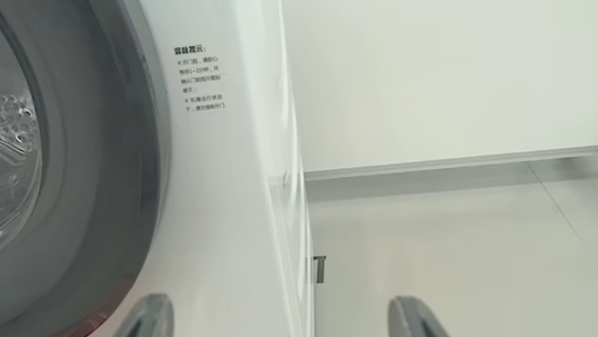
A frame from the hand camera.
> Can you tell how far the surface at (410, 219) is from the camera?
1008 millimeters.
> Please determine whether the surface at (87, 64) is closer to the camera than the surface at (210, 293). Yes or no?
Yes.
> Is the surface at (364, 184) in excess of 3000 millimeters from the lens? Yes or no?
No.
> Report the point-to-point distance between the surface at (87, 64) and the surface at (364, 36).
663 millimeters.
